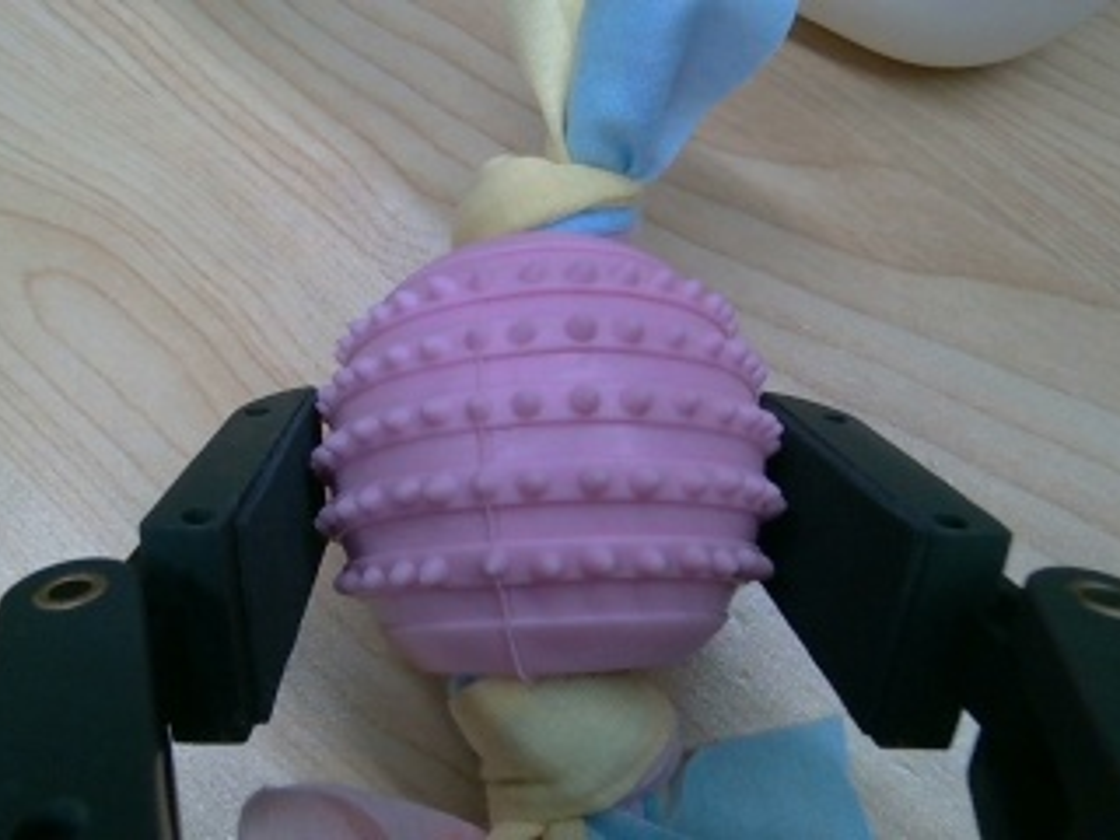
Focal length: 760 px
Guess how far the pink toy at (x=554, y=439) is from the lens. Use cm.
Somewhere near 6.9cm.
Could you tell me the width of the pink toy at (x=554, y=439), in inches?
Maybe 1.9in.
